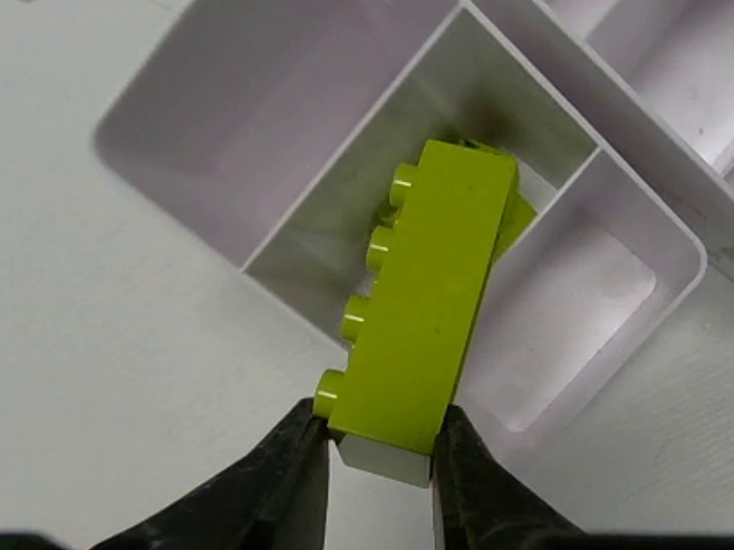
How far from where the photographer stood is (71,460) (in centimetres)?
33.5

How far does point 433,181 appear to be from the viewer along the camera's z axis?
5.68 inches

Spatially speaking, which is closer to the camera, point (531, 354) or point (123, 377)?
point (531, 354)

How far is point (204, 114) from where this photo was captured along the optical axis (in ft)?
0.712

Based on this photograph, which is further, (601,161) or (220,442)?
(220,442)

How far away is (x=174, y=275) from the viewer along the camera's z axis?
32.9 cm

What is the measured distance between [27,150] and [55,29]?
0.058 meters

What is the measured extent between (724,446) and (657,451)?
0.085 ft

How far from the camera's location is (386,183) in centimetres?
23.7

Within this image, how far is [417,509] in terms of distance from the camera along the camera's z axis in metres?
0.295

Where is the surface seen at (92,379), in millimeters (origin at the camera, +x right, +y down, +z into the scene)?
(-128, 49, 335)

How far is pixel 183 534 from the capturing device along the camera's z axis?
0.078 metres

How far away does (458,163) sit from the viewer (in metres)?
0.146

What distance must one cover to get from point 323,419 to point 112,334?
0.756 feet

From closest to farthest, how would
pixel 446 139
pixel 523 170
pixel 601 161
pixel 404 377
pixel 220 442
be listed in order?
pixel 404 377 < pixel 601 161 < pixel 446 139 < pixel 523 170 < pixel 220 442

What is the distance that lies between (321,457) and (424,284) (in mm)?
38

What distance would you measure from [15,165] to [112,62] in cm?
6.9

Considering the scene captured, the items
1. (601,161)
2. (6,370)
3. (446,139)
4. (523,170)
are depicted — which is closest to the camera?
(601,161)

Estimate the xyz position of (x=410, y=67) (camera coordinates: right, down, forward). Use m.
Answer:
(0.012, -0.055, 0.193)

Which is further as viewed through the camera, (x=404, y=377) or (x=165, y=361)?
(x=165, y=361)

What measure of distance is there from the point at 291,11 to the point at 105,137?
0.065m

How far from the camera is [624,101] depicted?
7.49 inches

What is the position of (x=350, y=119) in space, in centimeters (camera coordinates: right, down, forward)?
(-0.6, -6.2, 29.3)
